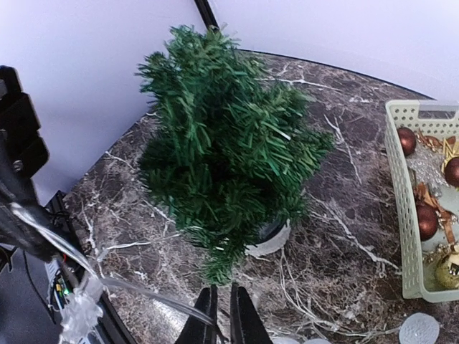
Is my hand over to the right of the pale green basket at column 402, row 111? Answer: no
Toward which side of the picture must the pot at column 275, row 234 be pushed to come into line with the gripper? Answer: left
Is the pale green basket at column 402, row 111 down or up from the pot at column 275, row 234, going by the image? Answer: up
